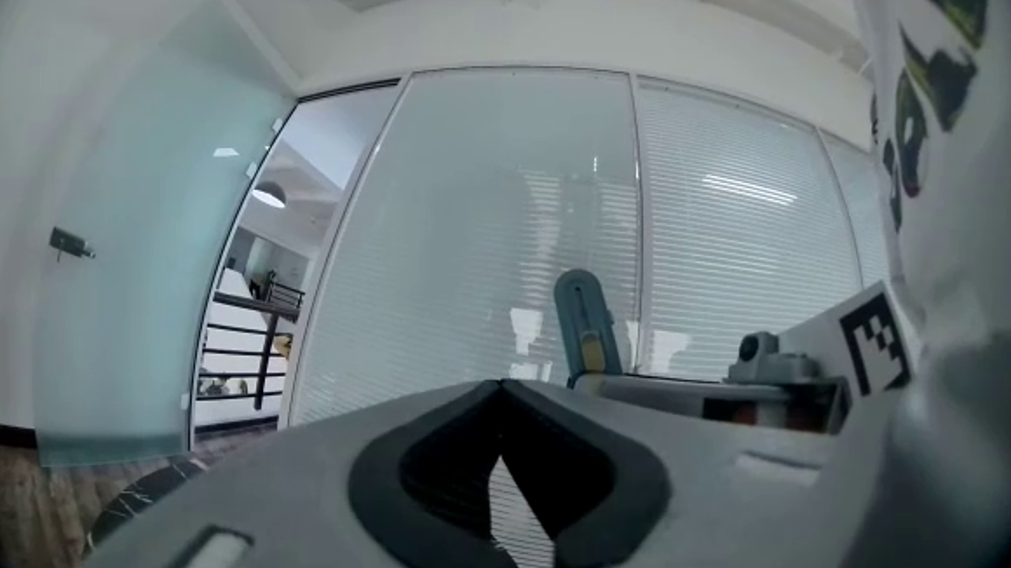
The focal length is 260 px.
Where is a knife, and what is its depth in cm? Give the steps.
Position in the image: (584, 326)
Endpoints: (560, 330), (611, 318)
Size in the image = √((611 - 560)² + (330 - 318)²) = 52 px
Real size ≈ 3.0 cm
Distance from the camera = focal length · real size / size in the image = 260 · 3.0 / 52 = 15.0 cm
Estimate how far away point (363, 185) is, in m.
1.018
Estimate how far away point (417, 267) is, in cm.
86.5
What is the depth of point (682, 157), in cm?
86.4
